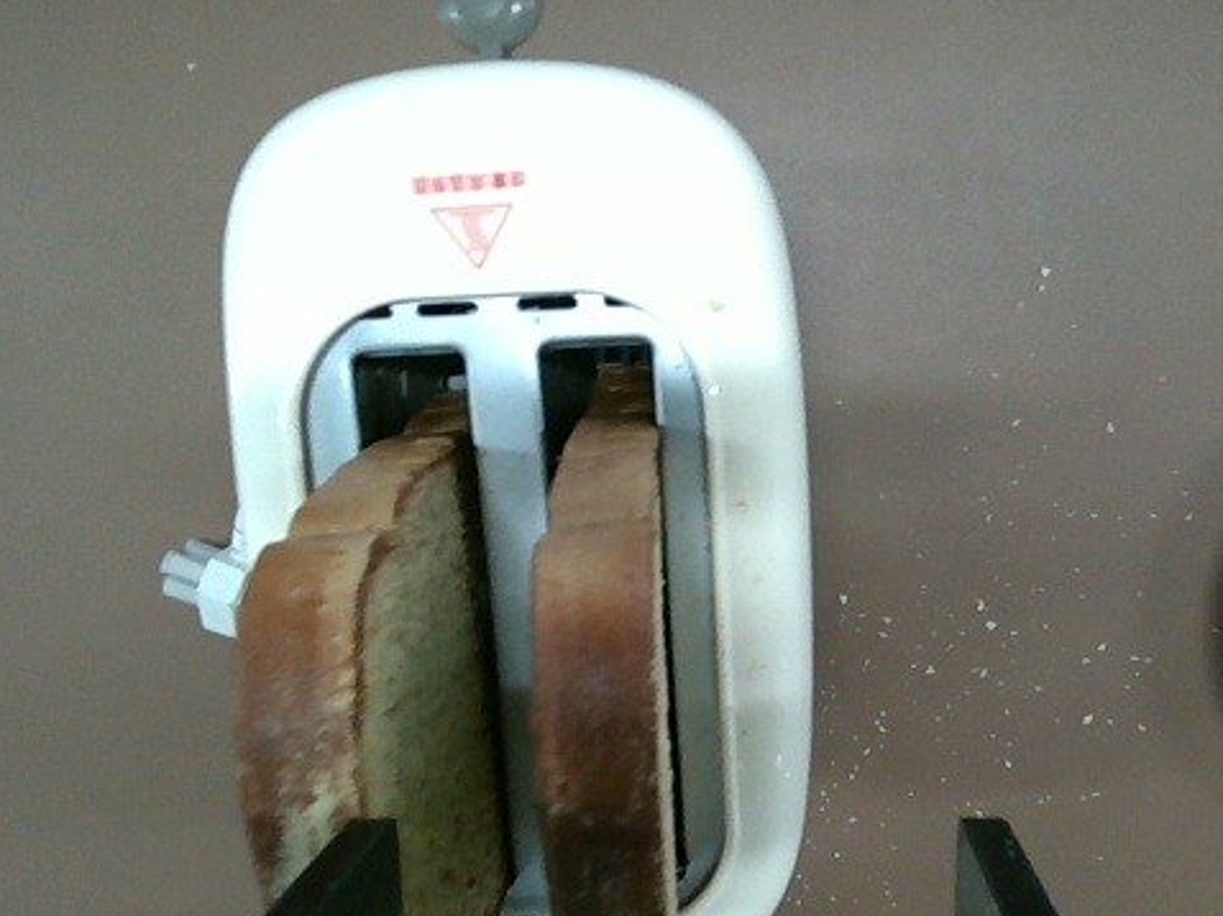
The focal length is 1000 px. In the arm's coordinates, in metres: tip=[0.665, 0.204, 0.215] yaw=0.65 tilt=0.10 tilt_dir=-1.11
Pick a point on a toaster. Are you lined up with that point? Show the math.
Toaster: at (758, 484)
Spot straight below the gripper: (680, 844)
Offset right in the picture ≈ 0.014 m
Offset up in the picture ≈ 0.048 m
Picture right, in the arm's axes = (cos(yaw), sin(yaw)) = (cos(0.65), sin(0.65)) = (0.796, 0.605)
Picture up, in the arm's axes = (-sin(yaw), cos(yaw)) = (-0.605, 0.796)
Move = offset right * picture right + offset up * picture up = 0.014 * (0.796, 0.605) + 0.048 * (-0.605, 0.796) = (-0.018, 0.047) m
Target = tip + move = (0.665, 0.204) + (-0.018, 0.047) = (0.647, 0.251) m
Length of the move = sqrt((-0.018)^2 + 0.047^2) = 0.050 m
Lined up (within 0.02 m)? 0.050 >= 0.02, so no
